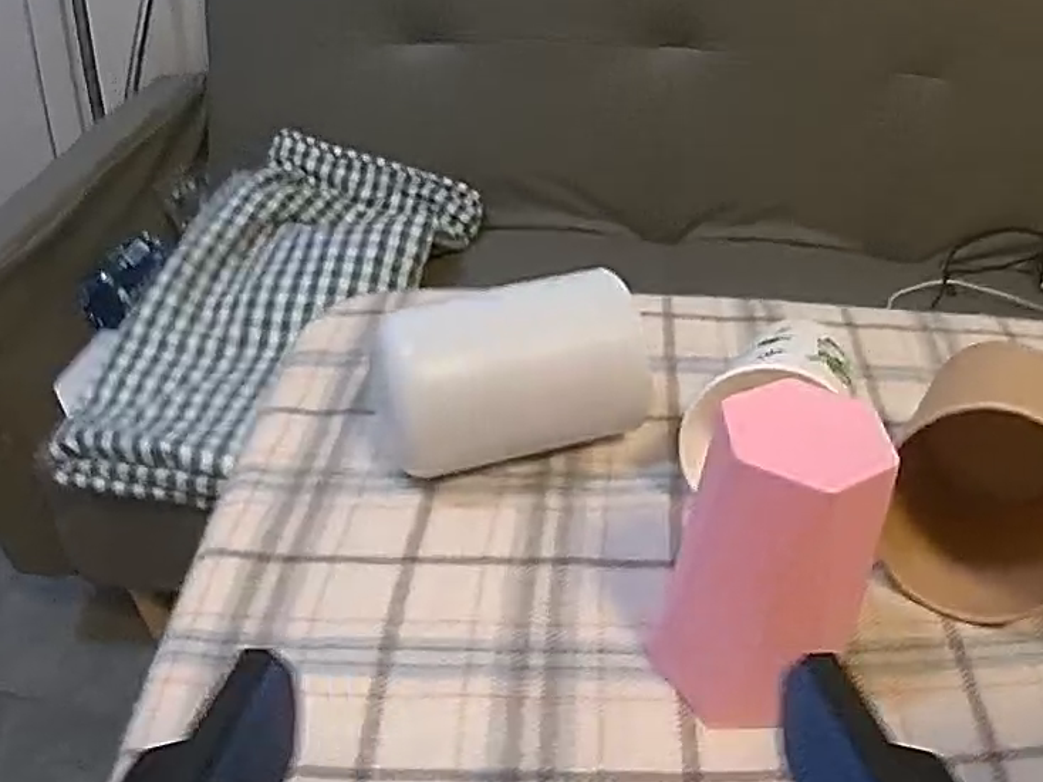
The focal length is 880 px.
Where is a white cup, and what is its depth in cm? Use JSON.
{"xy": [513, 368], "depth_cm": 32.4}
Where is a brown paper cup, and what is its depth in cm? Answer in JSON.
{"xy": [993, 482], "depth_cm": 33.4}
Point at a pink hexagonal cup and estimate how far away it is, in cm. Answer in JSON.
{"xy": [776, 550], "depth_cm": 22.2}
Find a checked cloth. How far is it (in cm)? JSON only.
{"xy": [272, 304], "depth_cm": 77.6}
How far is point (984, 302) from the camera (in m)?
0.891
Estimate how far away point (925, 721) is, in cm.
25.7
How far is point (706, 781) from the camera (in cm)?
24.4
